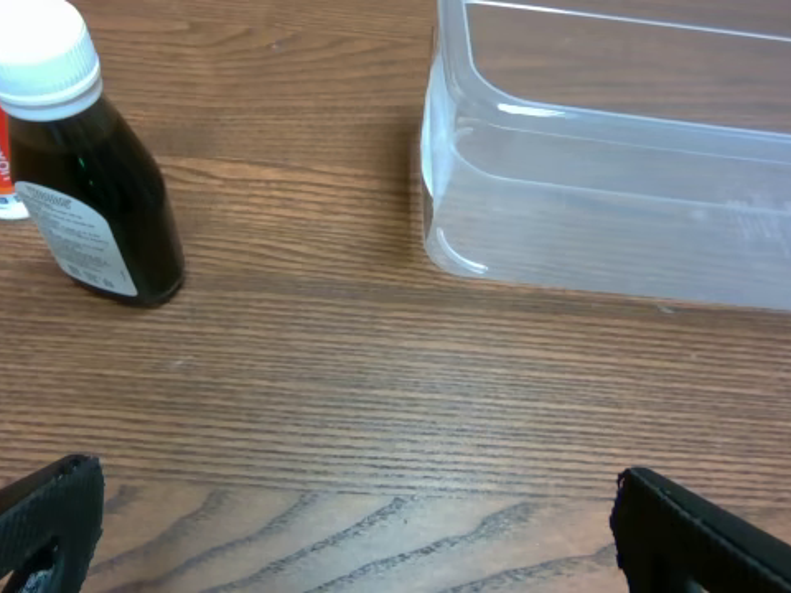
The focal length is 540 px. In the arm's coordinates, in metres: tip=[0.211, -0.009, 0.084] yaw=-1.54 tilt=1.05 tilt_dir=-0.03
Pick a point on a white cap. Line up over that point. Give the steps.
White cap: at (27, 38)
Where the gripper would land: (321, 565)
Error right in the picture ≈ -0.087 m
Error up in the picture ≈ 0.106 m
Picture right, in the arm's axes = (cos(yaw), sin(yaw)) = (cos(-1.54), sin(-1.54)) = (0.031, -1.000)
Picture up, in the arm's axes = (-sin(yaw), cos(yaw)) = (1.000, 0.031)
Move = error right × picture right + error up × picture up = -0.087 × (0.031, -1.000) + 0.106 × (1.000, 0.031) = (0.103, 0.090) m
Target = tip + move = (0.211, -0.009) + (0.103, 0.090) = (0.314, 0.081) m
Length of the move = √(0.103² + 0.090²) = 0.137 m
Already lined up (within 0.02 m)? 0.137 ≥ 0.02, so no
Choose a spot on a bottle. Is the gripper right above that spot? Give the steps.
Bottle: at (88, 180)
Where the gripper would land: (321, 565)
Error right in the picture ≈ -0.081 m
Error up in the picture ≈ 0.097 m
Picture right, in the arm's axes = (cos(yaw), sin(yaw)) = (cos(-1.54), sin(-1.54)) = (0.031, -1.000)
Picture up, in the arm's axes = (-sin(yaw), cos(yaw)) = (1.000, 0.031)
Move = error right × picture right + error up × picture up = -0.081 × (0.031, -1.000) + 0.097 × (1.000, 0.031) = (0.094, 0.084) m
Target = tip + move = (0.211, -0.009) + (0.094, 0.084) = (0.305, 0.075) m
Length of the move = √(0.094² + 0.084²) = 0.126 m
Lined up (within 0.02 m)? 0.126 ≥ 0.02, so no
